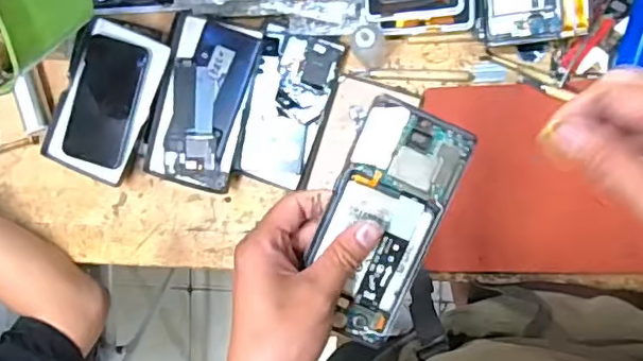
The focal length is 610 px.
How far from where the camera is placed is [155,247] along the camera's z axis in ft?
2.455

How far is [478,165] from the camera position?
2.226ft

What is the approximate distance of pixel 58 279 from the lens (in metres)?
0.730

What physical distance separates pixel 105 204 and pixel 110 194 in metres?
0.014

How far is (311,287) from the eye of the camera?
0.371m

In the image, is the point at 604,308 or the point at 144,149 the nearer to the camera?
the point at 604,308

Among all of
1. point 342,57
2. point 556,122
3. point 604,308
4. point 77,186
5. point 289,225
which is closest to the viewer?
point 556,122

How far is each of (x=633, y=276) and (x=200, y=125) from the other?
50.3cm

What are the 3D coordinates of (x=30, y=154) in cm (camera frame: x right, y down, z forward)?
(-36.9, -3.3, 76.9)

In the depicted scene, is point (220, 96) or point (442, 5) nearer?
point (442, 5)

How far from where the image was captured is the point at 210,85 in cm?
69.8

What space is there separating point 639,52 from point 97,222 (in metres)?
0.642

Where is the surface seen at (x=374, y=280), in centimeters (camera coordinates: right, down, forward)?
(3.5, 6.6, 40.2)

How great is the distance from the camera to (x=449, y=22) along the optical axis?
0.633m

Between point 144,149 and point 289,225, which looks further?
point 144,149

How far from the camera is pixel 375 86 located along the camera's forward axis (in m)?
0.690

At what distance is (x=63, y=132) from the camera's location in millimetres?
721

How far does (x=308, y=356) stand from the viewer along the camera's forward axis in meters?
0.366

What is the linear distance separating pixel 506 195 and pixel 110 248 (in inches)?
18.86

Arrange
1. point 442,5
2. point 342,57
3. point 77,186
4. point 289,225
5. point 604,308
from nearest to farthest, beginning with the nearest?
point 289,225 < point 604,308 < point 442,5 < point 342,57 < point 77,186

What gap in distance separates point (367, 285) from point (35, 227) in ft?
1.773

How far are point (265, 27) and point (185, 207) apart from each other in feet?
0.777

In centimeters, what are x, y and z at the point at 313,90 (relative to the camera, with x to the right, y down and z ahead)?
(-0.9, -10.2, 69.2)
